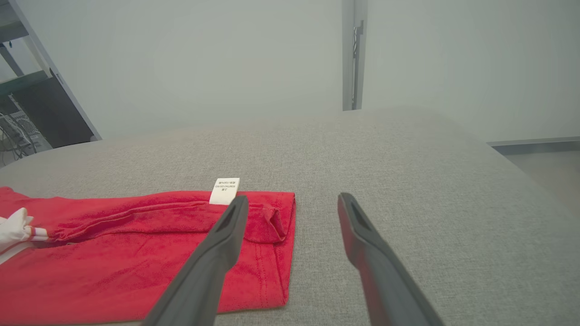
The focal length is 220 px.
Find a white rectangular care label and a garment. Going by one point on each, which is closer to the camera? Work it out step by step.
White rectangular care label: pixel (224, 191), depth: about 22.8 cm
Garment: pixel (93, 277), depth: about 20.5 cm
Depths: 20.5 < 22.8
Answer: garment
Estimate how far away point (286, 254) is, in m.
0.20
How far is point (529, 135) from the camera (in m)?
0.81
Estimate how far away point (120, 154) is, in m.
0.41
